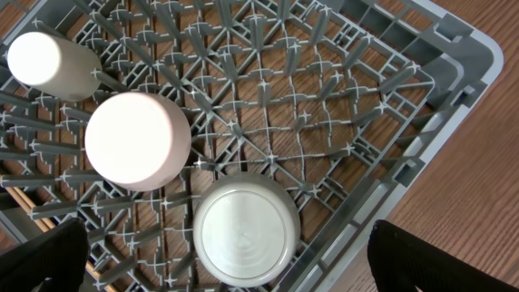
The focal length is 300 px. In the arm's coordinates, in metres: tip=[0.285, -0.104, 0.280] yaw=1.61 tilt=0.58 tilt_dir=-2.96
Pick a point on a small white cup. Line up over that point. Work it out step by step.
Small white cup: at (53, 63)
Going straight down, the gripper lands at: (246, 192)
Offset right in the picture ≈ -0.201 m
Offset up in the picture ≈ 0.129 m
Picture right, in the arm's axes = (cos(yaw), sin(yaw)) = (cos(1.61), sin(1.61)) = (-0.039, 0.999)
Picture up, in the arm's axes = (-sin(yaw), cos(yaw)) = (-0.999, -0.039)
Move = offset right * picture right + offset up * picture up = -0.201 * (-0.039, 0.999) + 0.129 * (-0.999, -0.039) = (-0.121, -0.206) m
New position = tip + move = (0.285, -0.104) + (-0.121, -0.206) = (0.164, -0.310) m
Length of the move = sqrt((-0.121)^2 + (-0.206)^2) = 0.239 m
Lined up to begin with (within 0.02 m)? 0.239 >= 0.02, so no
